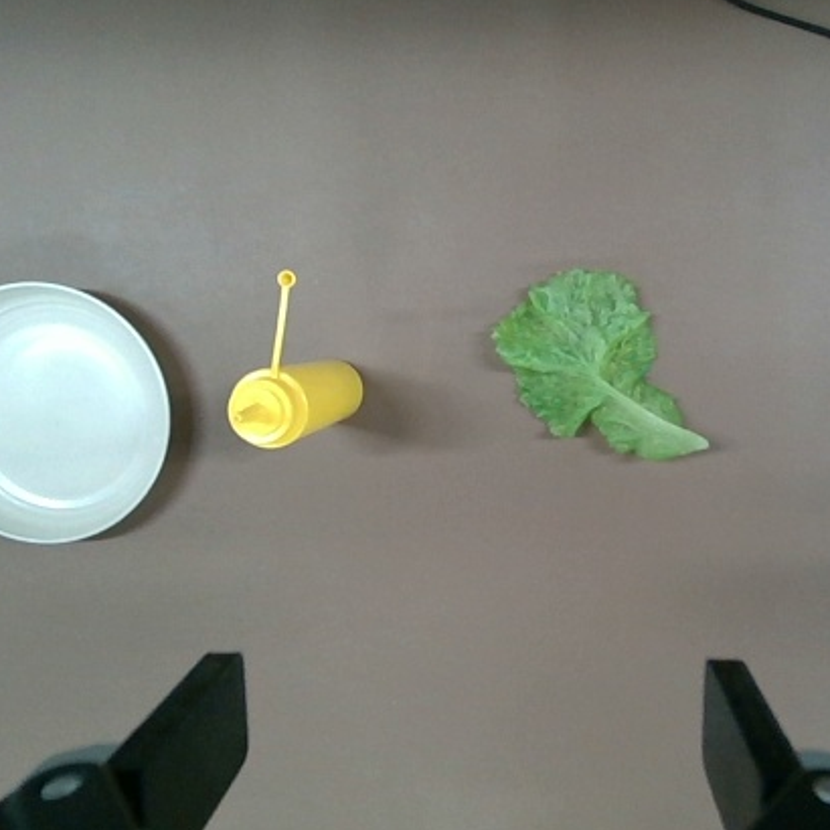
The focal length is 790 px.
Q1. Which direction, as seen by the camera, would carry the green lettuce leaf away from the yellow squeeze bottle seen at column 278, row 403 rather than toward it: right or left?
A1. Right

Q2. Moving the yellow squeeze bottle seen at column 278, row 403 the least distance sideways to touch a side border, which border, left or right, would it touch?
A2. Left

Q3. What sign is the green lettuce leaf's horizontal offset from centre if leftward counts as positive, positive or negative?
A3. Negative

